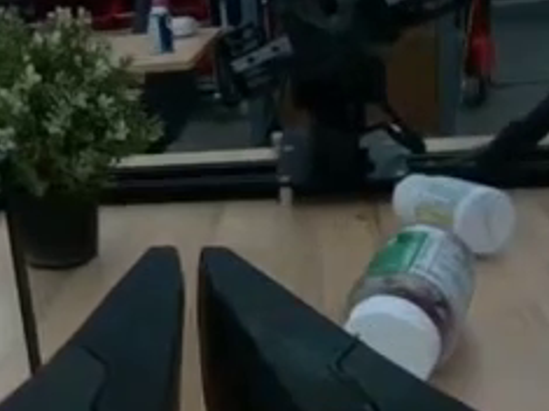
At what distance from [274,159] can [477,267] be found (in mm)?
293

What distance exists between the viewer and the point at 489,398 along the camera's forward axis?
449 mm

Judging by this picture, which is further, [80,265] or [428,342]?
[80,265]

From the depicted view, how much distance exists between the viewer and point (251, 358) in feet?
0.266

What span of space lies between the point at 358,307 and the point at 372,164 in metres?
0.343

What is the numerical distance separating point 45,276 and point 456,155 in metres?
0.438

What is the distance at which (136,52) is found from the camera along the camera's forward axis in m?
2.319

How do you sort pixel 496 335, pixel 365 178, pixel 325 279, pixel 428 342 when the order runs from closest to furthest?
pixel 428 342, pixel 496 335, pixel 325 279, pixel 365 178

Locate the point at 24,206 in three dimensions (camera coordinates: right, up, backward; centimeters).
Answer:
(-21.6, -0.2, -62.9)

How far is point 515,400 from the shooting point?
0.446 metres

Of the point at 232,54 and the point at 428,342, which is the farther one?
the point at 232,54

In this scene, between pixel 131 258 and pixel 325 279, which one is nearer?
pixel 325 279

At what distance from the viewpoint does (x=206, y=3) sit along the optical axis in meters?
2.708

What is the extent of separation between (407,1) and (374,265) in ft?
0.716

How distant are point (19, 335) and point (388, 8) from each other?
1.197 feet

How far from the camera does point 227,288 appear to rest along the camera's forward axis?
92 millimetres

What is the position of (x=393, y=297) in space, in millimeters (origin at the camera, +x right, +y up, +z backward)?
(63, -50, -441)

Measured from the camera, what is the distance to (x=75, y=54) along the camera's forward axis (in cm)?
59.3

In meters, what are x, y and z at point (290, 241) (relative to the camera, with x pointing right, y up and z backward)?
(0.011, -0.031, -0.672)

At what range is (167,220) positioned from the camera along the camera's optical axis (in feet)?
2.422

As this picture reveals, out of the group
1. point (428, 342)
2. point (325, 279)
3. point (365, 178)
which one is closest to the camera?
point (428, 342)

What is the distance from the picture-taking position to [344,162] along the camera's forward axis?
76.8cm

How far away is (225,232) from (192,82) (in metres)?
1.607
